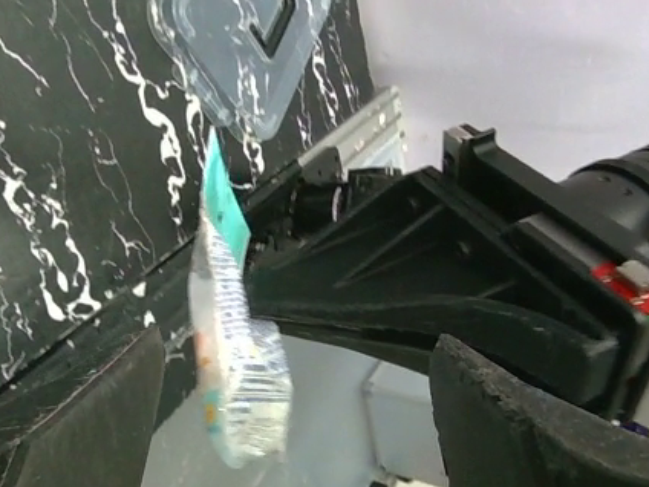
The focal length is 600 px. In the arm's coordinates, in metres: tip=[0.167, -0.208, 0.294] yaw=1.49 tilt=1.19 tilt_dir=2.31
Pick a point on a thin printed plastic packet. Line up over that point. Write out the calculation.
Thin printed plastic packet: at (244, 375)
Going straight down, the gripper lands at: (207, 321)
Offset right in the picture ≈ 0.012 m
Offset up in the picture ≈ -0.018 m
Picture right, in the arm's axes = (cos(yaw), sin(yaw)) = (cos(1.49), sin(1.49)) = (0.081, 0.997)
Picture up, in the arm's axes = (-sin(yaw), cos(yaw)) = (-0.997, 0.081)
Move = offset right × picture right + offset up × picture up = 0.012 × (0.081, 0.997) + (-0.018) × (-0.997, 0.081) = (0.019, 0.011) m
New position = tip + move = (0.167, -0.208) + (0.019, 0.011) = (0.186, -0.197) m
Distance to move = √(0.019² + 0.011²) = 0.022 m
Already lined up (within 0.02 m)? 0.022 ≥ 0.02, so no
